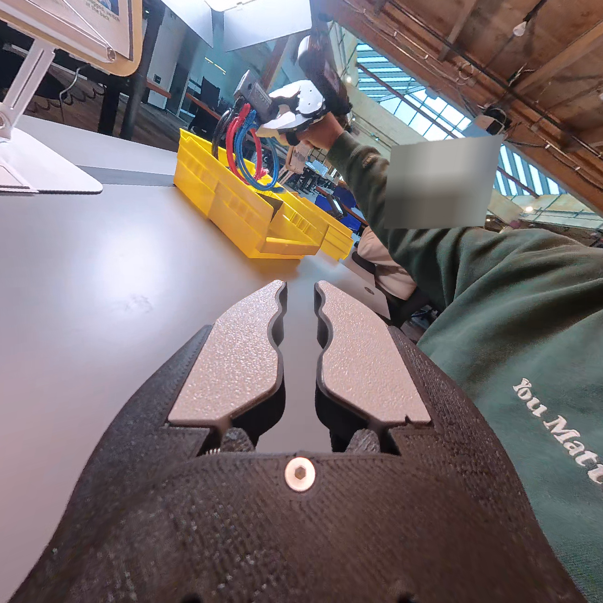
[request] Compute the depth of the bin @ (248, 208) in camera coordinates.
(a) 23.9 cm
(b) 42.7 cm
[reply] (b)
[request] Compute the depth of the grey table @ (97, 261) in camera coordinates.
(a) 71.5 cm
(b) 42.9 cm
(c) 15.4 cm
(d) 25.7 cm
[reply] (d)
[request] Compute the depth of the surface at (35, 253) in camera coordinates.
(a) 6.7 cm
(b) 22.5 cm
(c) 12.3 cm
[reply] (b)
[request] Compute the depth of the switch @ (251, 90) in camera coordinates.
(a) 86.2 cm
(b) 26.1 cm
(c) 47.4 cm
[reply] (c)
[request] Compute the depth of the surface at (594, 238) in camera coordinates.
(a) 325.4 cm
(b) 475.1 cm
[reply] (b)
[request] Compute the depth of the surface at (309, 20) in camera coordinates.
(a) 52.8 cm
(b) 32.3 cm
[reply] (a)
